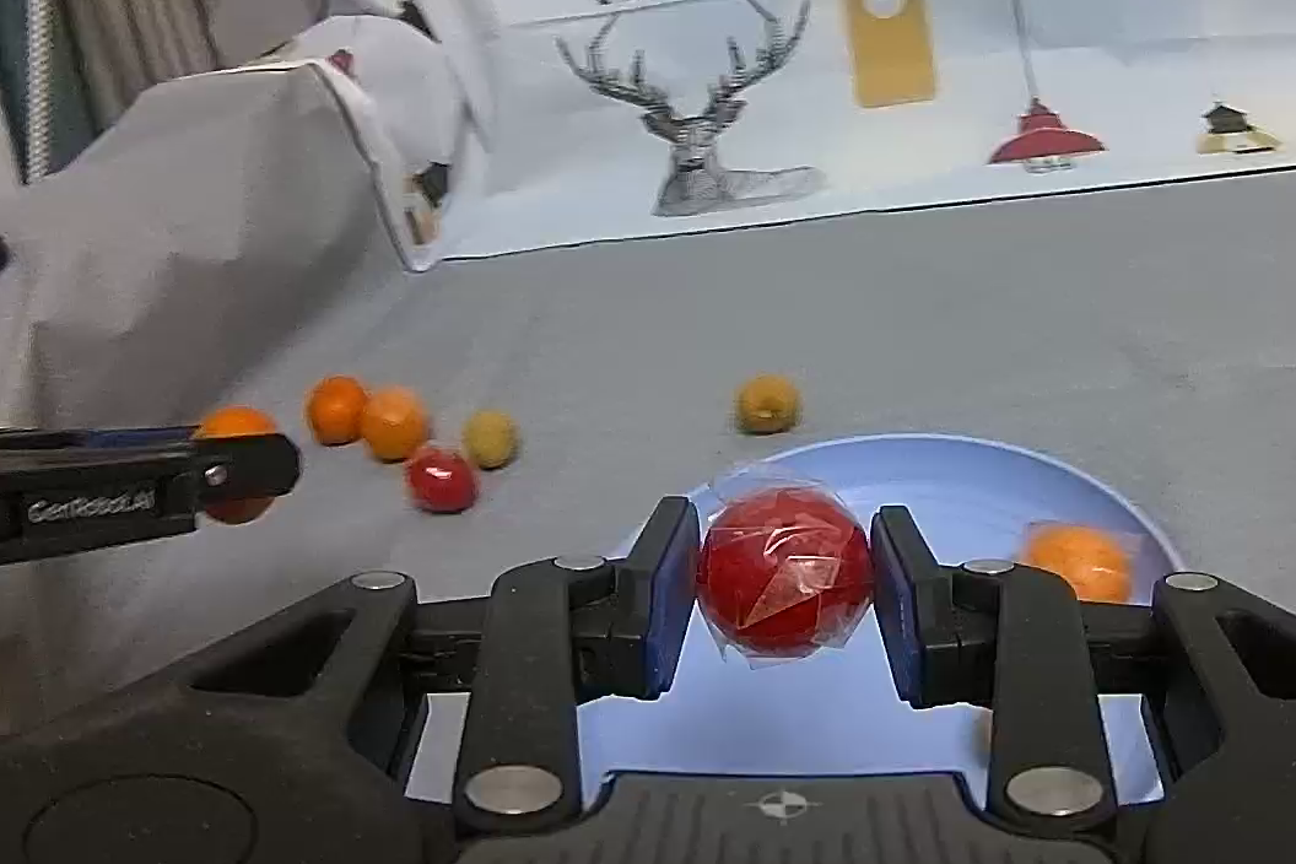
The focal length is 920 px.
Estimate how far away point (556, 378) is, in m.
0.48
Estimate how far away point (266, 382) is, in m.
0.49
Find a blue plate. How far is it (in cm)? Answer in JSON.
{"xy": [826, 712], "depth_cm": 26.9}
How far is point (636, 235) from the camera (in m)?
0.63
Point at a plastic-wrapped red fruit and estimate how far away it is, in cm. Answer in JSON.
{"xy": [784, 562], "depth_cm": 13.2}
